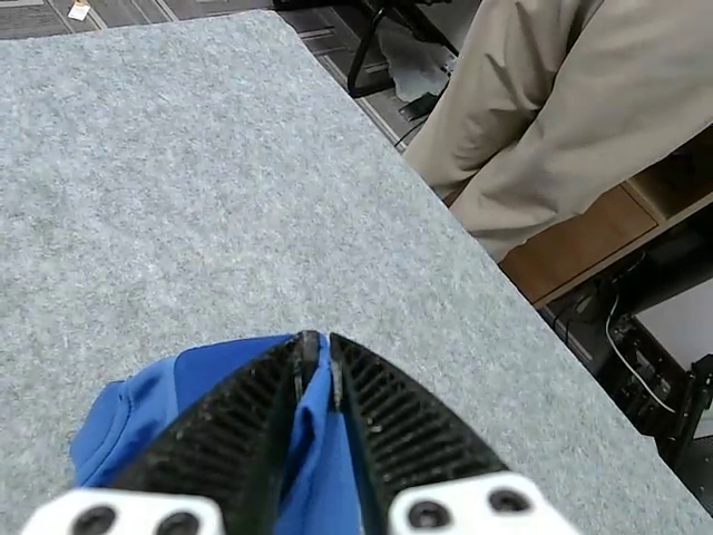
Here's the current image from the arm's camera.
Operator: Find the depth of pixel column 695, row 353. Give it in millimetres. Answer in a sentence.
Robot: The z-distance from the camera to pixel column 695, row 353 is 1470 mm.
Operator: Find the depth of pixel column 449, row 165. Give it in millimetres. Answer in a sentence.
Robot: The z-distance from the camera to pixel column 449, row 165 is 916 mm.
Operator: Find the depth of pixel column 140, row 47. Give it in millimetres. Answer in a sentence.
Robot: The z-distance from the camera to pixel column 140, row 47 is 557 mm.
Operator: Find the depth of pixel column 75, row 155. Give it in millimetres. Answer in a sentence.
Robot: The z-distance from the camera to pixel column 75, row 155 is 448 mm.
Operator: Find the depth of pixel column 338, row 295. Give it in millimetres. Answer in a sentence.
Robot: The z-distance from the camera to pixel column 338, row 295 is 457 mm.
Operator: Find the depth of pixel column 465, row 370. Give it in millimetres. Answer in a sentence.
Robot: The z-distance from the camera to pixel column 465, row 370 is 458 mm.
